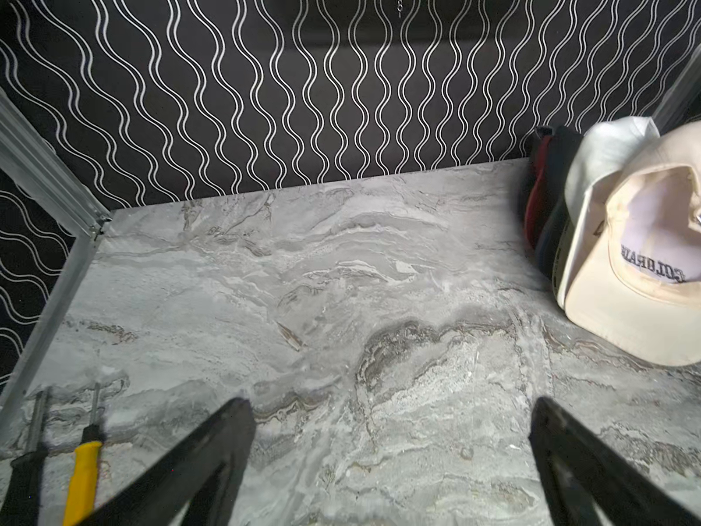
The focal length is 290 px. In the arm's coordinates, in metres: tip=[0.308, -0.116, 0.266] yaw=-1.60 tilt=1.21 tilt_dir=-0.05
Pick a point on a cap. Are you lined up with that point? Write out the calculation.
Cap: at (660, 314)
Spot straight below the gripper: (377, 495)
Error right in the picture: about 0.327 m
Error up in the picture: about 0.154 m
Picture right, in the arm's axes = (cos(yaw), sin(yaw)) = (cos(-1.60), sin(-1.60)) = (-0.029, -1.000)
Picture up, in the arm's axes = (-sin(yaw), cos(yaw)) = (1.000, -0.029)
Move = error right * picture right + error up * picture up = 0.327 * (-0.029, -1.000) + 0.154 * (1.000, -0.029) = (0.145, -0.331) m
Target = tip + move = (0.308, -0.116) + (0.145, -0.331) = (0.453, -0.447) m
Distance to move = sqrt(0.145^2 + (-0.331)^2) = 0.361 m
Lined up (within 0.02 m)? 0.361 >= 0.02, so no
